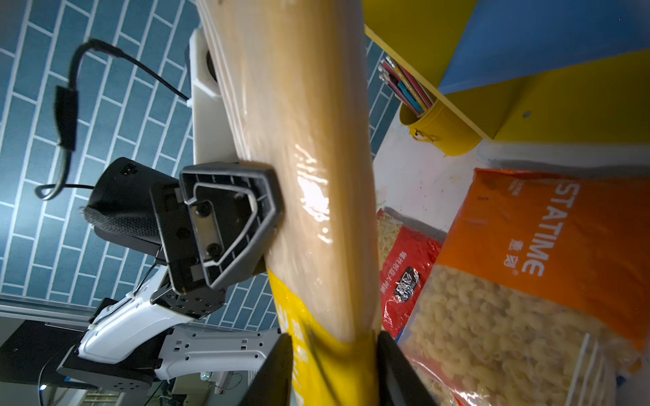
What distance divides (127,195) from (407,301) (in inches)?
14.03

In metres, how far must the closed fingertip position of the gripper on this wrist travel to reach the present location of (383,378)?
0.02

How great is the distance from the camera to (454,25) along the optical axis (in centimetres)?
28.4

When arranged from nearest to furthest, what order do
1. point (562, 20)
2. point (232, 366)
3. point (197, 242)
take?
point (197, 242) < point (562, 20) < point (232, 366)

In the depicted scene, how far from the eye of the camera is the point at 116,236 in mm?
175

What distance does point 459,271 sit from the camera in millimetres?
263

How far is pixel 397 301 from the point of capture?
364 millimetres

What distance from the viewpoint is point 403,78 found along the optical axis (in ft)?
1.16

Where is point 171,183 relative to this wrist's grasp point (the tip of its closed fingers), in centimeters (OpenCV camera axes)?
(-8.0, -6.4, 2.3)

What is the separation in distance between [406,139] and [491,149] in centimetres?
21.9

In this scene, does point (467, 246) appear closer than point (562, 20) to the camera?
No

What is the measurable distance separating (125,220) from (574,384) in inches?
13.53

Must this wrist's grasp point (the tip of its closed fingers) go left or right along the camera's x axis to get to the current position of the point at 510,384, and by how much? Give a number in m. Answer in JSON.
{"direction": "right", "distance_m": 0.154}

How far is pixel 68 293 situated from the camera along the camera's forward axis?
56.9cm

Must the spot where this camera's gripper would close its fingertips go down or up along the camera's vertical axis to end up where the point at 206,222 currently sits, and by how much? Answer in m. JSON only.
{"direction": "up", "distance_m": 0.045}

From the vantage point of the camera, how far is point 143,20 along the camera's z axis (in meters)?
0.47

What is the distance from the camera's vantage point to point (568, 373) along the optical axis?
0.17 meters

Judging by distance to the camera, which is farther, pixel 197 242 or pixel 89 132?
pixel 89 132

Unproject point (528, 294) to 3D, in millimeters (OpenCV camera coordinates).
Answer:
(177, 70, 205)

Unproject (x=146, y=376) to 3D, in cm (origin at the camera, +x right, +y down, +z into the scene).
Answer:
(-26.2, 21.9, 32.5)

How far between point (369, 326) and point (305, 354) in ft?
0.11

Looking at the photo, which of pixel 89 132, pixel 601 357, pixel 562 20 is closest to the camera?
pixel 601 357

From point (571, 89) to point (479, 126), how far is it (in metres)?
0.10

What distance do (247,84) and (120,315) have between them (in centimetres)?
31.1

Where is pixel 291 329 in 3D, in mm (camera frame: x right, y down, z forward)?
(-16, 47, 97)

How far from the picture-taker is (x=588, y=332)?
0.17m

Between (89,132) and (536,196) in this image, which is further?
(89,132)
